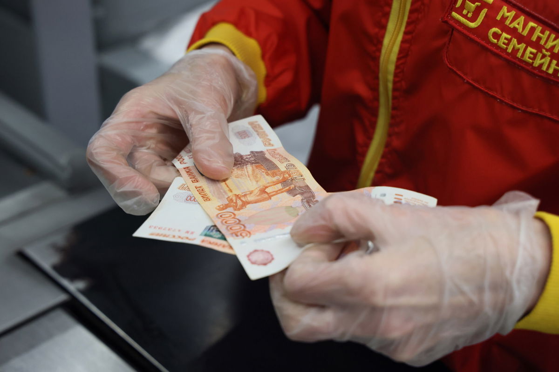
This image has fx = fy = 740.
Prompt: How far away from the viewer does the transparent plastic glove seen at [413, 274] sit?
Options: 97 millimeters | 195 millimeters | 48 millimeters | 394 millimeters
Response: 394 millimeters

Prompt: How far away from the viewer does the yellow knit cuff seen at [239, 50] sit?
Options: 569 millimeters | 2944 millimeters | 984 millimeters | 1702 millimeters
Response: 569 millimeters

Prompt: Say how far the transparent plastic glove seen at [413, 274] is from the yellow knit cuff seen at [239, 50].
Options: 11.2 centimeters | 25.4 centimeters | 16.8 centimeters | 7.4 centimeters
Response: 25.4 centimeters

